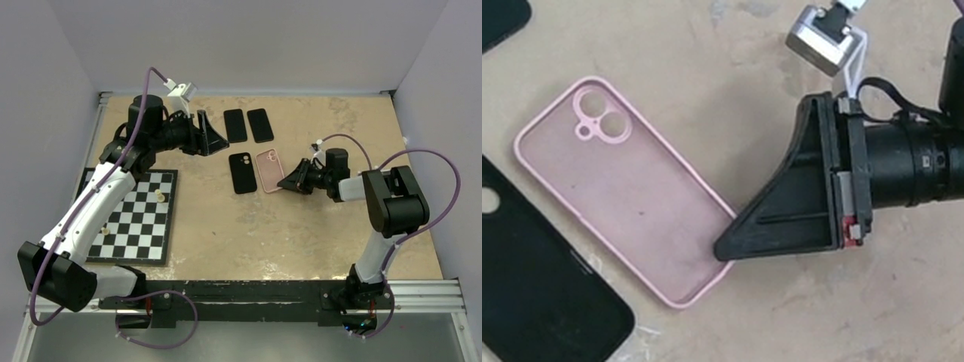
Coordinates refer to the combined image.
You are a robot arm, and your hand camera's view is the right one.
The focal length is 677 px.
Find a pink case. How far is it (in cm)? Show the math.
Location: (619, 195)
Edge pixels: (549, 107), (720, 278)
Apparent span = √((720 - 549)² + (278 - 107)²) = 242 px
Physical span ≈ 15.9 cm
Depth = focal length · physical span / apparent span = 677 · 15.9 / 242 = 44.5 cm
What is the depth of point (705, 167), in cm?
49.4
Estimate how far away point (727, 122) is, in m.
0.516
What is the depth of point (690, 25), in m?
0.517
